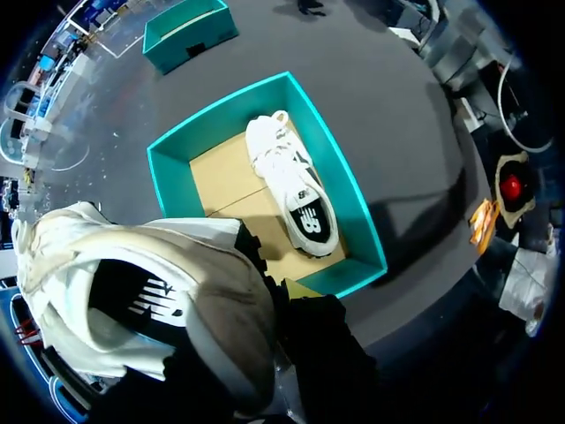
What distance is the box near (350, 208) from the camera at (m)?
Maybe 0.290 m.
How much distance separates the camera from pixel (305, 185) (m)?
It's about 0.293 m away.
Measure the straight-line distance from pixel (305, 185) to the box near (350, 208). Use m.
I get 0.084 m.
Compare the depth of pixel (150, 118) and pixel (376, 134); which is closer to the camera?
Pixel (376, 134), I think.
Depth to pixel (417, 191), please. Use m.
0.367 m, roughly.
